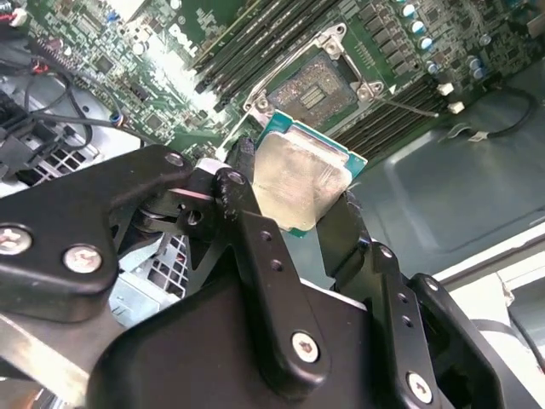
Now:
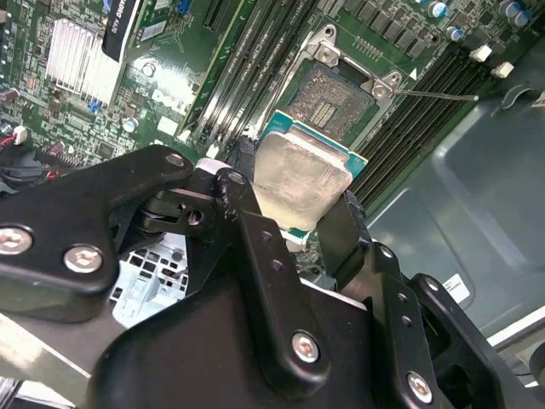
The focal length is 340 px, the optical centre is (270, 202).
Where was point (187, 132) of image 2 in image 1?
[193, 72]
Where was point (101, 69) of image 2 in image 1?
out of view
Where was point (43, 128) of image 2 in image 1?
[46, 19]
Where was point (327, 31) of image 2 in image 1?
[338, 29]
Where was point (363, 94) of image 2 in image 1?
[350, 91]
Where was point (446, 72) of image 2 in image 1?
[417, 95]
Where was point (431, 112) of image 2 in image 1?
[396, 124]
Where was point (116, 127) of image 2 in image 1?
[123, 45]
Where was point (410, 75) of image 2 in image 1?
[390, 89]
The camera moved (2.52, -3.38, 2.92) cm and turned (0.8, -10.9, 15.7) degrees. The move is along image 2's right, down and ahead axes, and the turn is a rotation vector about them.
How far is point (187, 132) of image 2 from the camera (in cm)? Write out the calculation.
Same point in image 1: (193, 72)
Lens distortion: small
Without the rotation = (193, 72) rotated by (-0.8, 10.9, -15.7) degrees = (228, 98)
Shift in x = 228 - 187 = 41 px
Pixels from centre = 228 - 270 = -42 px
Depth = (focal length * move right - pixels from centre * move ahead) / shift = (340 * 2.52 - (-42) * 2.92) / 41 = (856.8 - (-122.64)) / 41 = 979.44 / 41 = 23.9 cm
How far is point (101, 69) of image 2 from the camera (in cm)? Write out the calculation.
Same point in image 1: out of view, so can't triangulate
Depth ~ 22.4 cm
